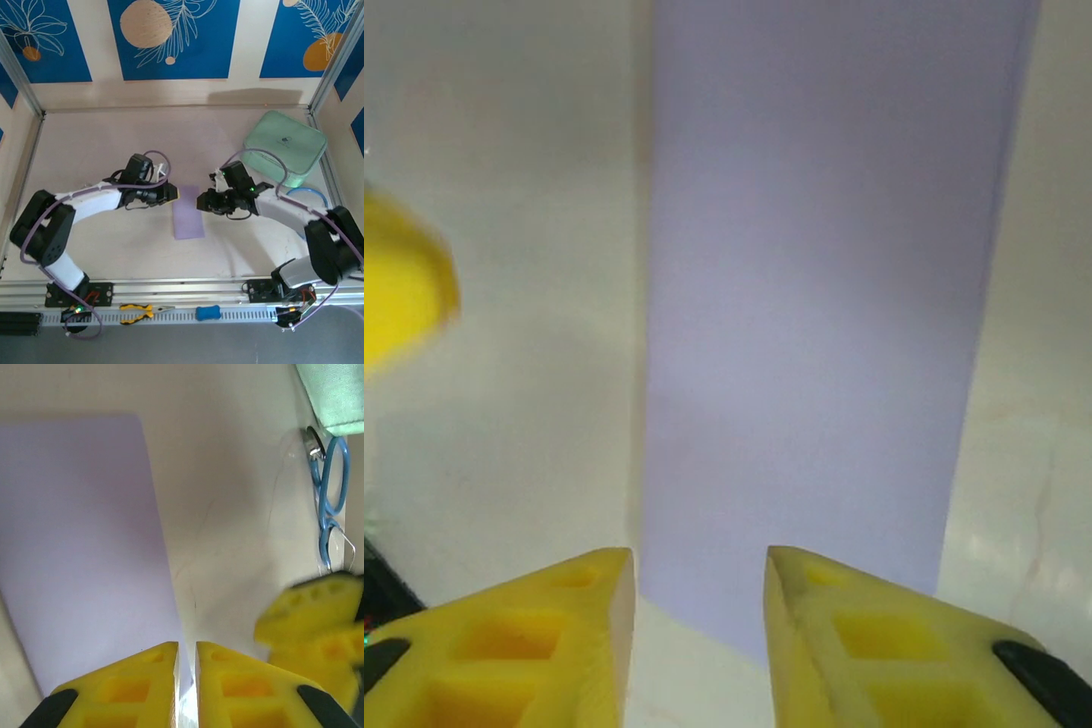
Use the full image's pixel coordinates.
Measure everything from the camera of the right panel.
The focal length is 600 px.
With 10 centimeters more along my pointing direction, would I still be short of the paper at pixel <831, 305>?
no
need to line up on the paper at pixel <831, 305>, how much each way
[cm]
3.3 to the right / 1.8 up
